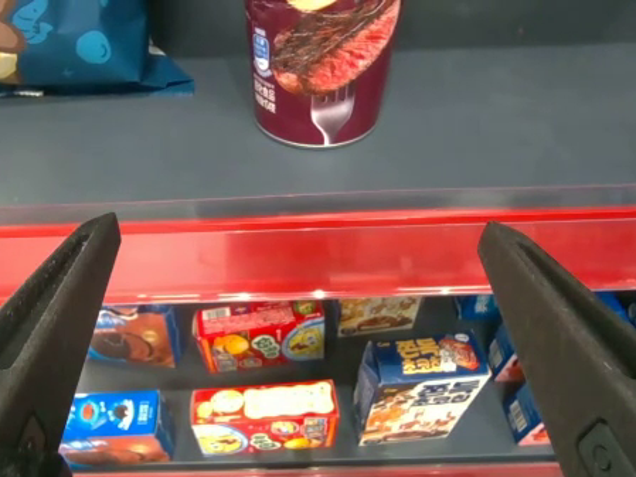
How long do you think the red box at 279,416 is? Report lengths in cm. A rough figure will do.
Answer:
14 cm
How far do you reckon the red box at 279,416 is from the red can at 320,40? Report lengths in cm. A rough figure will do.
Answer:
36 cm
